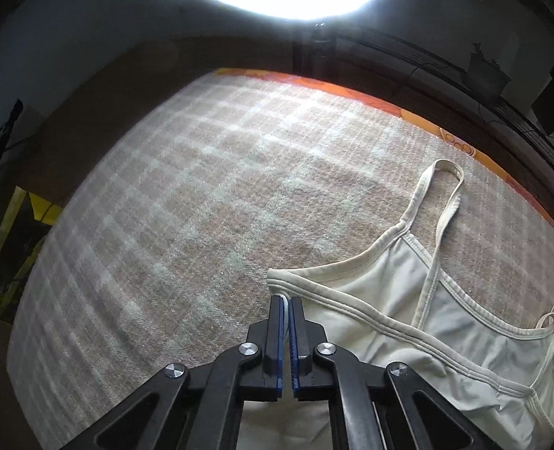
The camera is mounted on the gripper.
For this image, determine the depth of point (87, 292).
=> 154 mm
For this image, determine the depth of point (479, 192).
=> 168 mm
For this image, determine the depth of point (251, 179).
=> 187 mm
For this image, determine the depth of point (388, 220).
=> 162 mm
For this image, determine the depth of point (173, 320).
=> 139 mm
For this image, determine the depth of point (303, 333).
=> 86 mm
